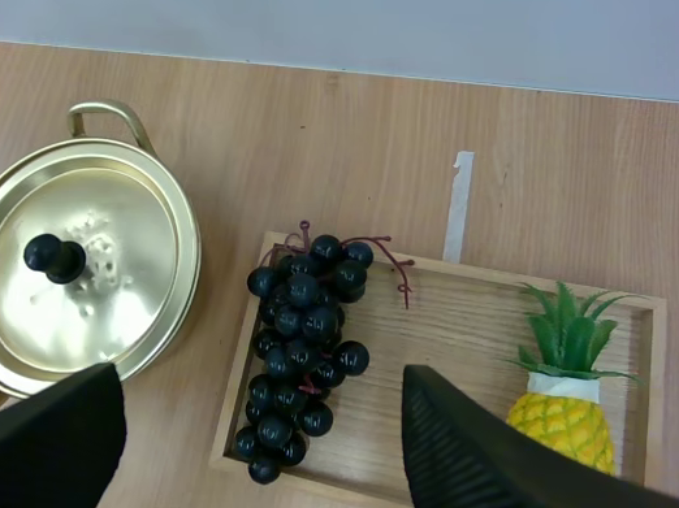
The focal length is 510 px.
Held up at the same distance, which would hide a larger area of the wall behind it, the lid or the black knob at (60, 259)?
the lid
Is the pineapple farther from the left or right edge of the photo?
left
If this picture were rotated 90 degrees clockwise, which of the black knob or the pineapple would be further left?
the pineapple
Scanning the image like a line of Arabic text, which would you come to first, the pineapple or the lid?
the pineapple
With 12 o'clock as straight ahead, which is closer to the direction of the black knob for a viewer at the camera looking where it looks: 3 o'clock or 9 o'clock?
9 o'clock
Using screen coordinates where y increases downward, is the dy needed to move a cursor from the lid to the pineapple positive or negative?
positive
